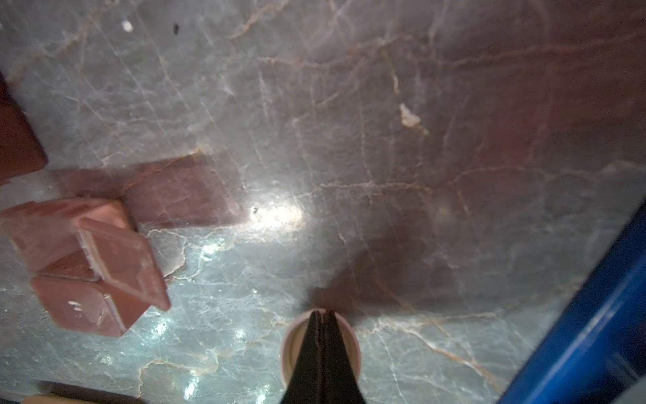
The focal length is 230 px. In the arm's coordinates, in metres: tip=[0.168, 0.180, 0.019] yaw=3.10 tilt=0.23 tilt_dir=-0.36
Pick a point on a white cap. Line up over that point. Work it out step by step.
White cap: at (352, 345)
Spot straight below the gripper: (322, 305)
Offset right in the picture ≈ 0.016 m
Offset up in the picture ≈ -0.016 m
Picture right, in the arm's axes = (cos(yaw), sin(yaw)) = (cos(3.10), sin(3.10)) = (-0.999, 0.042)
Picture up, in the arm's axes = (-sin(yaw), cos(yaw)) = (-0.042, -0.999)
Move = offset right * picture right + offset up * picture up = 0.016 * (-0.999, 0.042) + (-0.016) * (-0.042, -0.999) = (-0.015, 0.017) m
Target = tip + move = (0.168, 0.180) + (-0.015, 0.017) = (0.153, 0.197) m
Distance to move = sqrt((-0.015)^2 + 0.017^2) = 0.023 m
Lined up already (within 0.02 m)? 0.023 >= 0.02, so no
